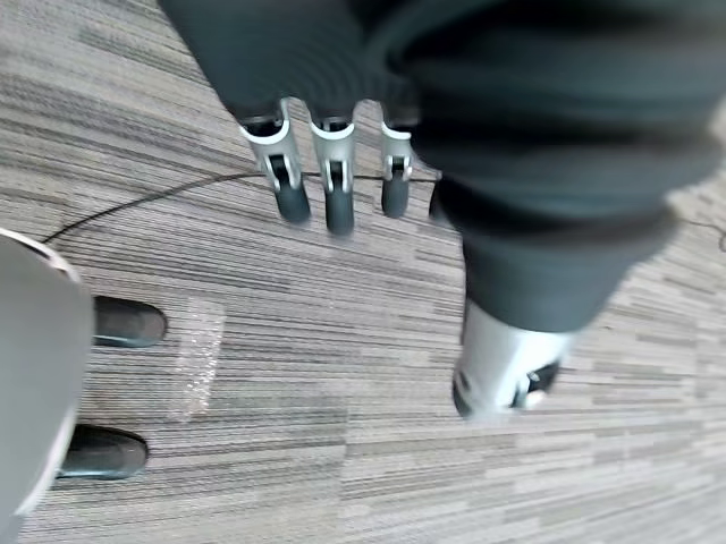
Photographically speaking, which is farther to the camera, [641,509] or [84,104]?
[641,509]

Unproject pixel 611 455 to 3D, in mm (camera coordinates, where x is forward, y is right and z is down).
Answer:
(1051, 716, 528)

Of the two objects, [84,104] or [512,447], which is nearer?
[84,104]

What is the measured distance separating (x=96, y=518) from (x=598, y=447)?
118.7cm

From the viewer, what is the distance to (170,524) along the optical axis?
0.527 meters

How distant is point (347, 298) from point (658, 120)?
608 millimetres

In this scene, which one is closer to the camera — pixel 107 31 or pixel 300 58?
pixel 300 58

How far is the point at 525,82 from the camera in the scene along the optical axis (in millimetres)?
72

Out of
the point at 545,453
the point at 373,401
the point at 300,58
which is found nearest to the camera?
the point at 300,58

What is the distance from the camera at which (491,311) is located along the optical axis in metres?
0.154

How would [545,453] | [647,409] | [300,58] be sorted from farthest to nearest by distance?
[647,409], [545,453], [300,58]

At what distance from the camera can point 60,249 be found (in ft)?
1.586

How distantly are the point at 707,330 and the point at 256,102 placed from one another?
191.7 centimetres

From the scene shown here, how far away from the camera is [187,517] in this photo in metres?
0.537

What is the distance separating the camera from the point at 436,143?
3.17 inches

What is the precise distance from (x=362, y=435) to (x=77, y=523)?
1.448ft

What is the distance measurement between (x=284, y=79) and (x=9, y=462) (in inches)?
8.86

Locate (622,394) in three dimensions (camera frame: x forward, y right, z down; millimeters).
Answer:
(1093, 775, 360)

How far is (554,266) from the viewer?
0.393 ft

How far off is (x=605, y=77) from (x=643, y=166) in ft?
0.089

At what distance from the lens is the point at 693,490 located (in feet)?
4.249

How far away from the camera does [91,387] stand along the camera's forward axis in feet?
1.615

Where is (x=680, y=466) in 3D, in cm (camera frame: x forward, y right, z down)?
(125.2, 110.3, 67.5)
